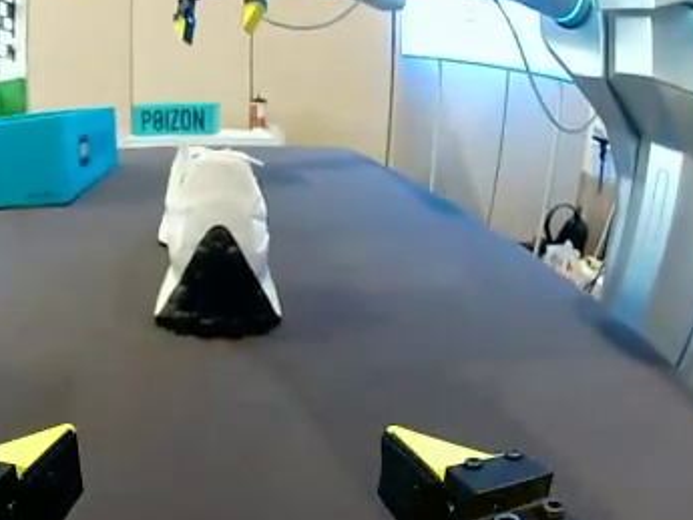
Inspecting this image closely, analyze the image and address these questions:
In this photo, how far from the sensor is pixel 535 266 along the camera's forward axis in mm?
503

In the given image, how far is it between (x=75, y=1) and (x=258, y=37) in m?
1.27

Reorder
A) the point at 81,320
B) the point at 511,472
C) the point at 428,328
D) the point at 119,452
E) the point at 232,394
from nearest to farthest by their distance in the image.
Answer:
1. the point at 511,472
2. the point at 119,452
3. the point at 232,394
4. the point at 81,320
5. the point at 428,328

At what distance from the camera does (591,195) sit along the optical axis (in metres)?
2.69

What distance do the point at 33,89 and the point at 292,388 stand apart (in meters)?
3.00

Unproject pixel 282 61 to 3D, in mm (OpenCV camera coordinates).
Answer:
(-314, -1139, 2232)

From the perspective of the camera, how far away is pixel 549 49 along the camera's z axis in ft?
2.34

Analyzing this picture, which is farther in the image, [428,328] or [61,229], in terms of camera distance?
[61,229]

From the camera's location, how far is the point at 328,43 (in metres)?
2.21

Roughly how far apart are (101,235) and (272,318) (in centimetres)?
27.7

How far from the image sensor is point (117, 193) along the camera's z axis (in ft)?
2.01

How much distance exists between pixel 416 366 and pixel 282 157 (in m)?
0.82

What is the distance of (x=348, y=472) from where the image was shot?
18.9cm

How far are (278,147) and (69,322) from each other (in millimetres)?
962

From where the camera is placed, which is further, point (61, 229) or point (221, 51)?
point (221, 51)

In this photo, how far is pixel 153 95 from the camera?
2.26 m

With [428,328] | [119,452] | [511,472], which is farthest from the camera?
[428,328]

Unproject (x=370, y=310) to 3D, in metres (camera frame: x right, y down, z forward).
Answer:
(0.020, 0.041, 0.349)

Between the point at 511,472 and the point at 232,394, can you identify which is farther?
the point at 232,394

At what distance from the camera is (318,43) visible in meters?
2.20

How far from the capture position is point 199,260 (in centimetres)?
25.6

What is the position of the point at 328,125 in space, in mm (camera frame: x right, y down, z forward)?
(-80, -776, 2386)

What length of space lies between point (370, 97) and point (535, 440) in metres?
2.37
